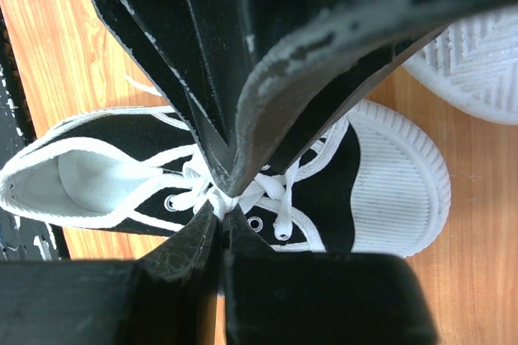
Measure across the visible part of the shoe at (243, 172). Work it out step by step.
Actual size ≈ 22.3 cm
Endpoints: (7, 163), (449, 181)
Apparent size = √((449 - 7)² + (181 - 163)²) = 442 px
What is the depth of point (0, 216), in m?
0.292
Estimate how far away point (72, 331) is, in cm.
2.9
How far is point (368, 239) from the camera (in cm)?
15.7
